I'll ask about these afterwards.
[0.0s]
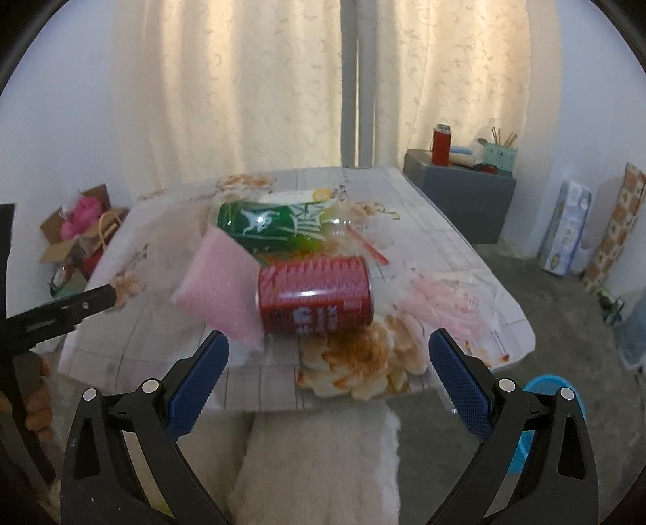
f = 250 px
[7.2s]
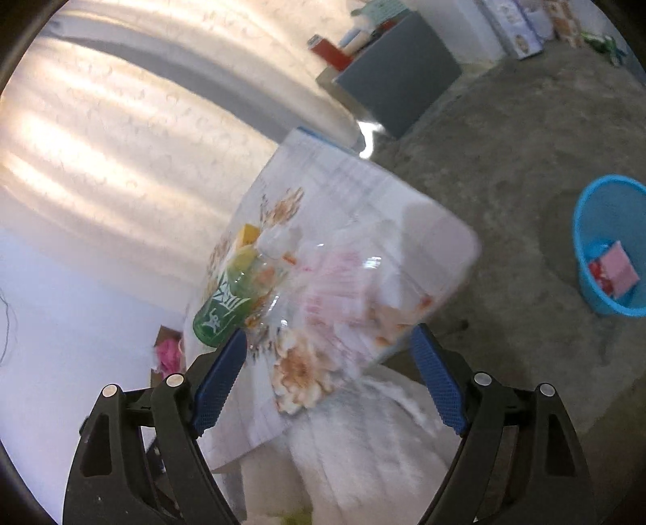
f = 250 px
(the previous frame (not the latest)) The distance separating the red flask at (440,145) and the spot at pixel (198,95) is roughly 45 inches.
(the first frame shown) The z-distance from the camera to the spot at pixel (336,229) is 11 inches.
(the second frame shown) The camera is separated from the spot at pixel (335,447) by 8 inches.
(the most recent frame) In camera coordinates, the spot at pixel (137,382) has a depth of 45 inches.
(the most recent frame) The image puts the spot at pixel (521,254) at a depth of 19 inches.
